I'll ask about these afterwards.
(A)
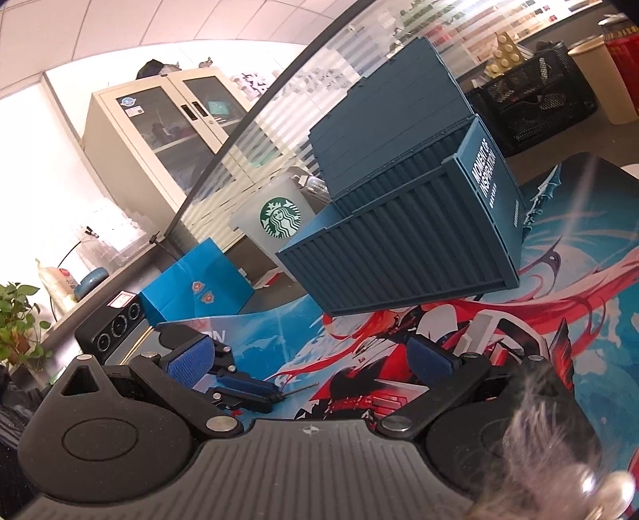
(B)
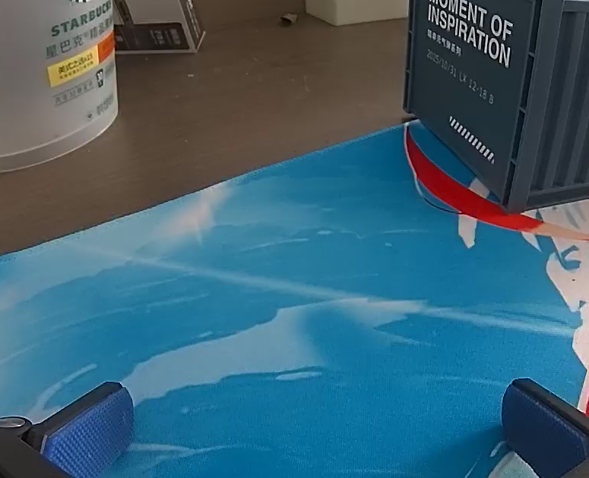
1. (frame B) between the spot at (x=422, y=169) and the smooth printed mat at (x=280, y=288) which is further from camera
The spot at (x=422, y=169), by depth.
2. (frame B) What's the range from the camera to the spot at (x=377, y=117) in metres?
The camera is 0.317 m from the spot at (x=377, y=117).
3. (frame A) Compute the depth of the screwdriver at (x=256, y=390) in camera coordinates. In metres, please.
About 0.254 m from the camera.
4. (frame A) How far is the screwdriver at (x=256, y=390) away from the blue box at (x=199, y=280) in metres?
Straight line: 0.482 m.
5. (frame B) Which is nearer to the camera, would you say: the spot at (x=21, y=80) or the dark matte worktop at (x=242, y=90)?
The spot at (x=21, y=80) is the nearer one.
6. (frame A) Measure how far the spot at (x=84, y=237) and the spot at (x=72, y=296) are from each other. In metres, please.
Close to 0.243 m.
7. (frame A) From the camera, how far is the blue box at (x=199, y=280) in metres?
The depth is 0.679 m.
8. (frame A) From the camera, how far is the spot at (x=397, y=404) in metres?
Estimated at 0.161 m.
